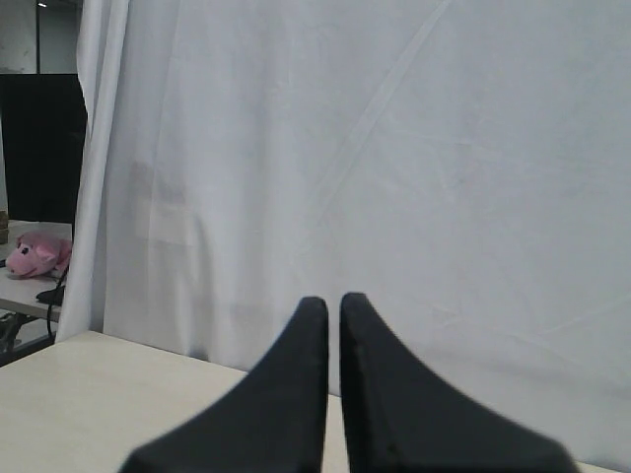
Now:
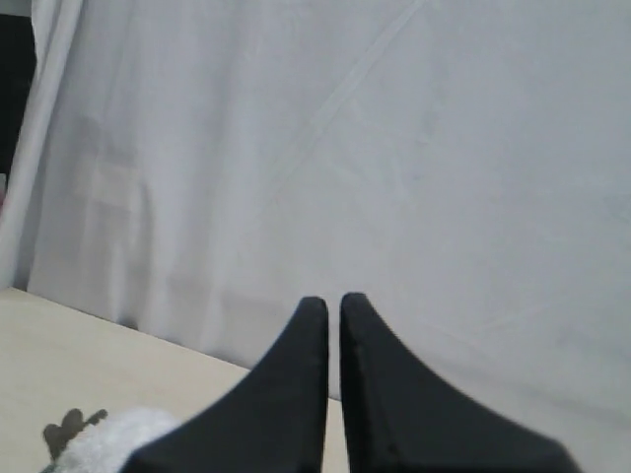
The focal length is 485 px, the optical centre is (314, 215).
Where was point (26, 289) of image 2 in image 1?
[102, 330]
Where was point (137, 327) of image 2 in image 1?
[207, 358]
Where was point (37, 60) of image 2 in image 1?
[88, 113]
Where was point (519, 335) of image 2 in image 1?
[602, 332]
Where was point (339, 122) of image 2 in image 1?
[381, 133]
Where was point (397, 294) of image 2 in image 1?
[463, 300]
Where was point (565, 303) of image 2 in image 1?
out of view
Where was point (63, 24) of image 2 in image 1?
[107, 77]
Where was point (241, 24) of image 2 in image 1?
[272, 51]
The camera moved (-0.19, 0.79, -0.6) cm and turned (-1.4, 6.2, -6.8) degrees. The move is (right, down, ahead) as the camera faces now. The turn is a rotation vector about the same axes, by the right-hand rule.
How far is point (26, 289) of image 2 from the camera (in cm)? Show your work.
In image 1: (102, 330)
Lens distortion: small
Without the rotation = (102, 330) rotated by (1.4, -6.2, 6.8) degrees = (25, 293)
Parallax in y = 293 − 289 = 4 px, too small to triangulate
Depth by eye ≈ 92.5 cm
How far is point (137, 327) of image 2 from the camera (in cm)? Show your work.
In image 1: (207, 358)
Lens distortion: small
Without the rotation = (207, 358) rotated by (1.4, -6.2, 6.8) degrees = (135, 332)
Parallax in y = 332 − 327 = 5 px, too small to triangulate
Depth by eye ≈ 87.8 cm
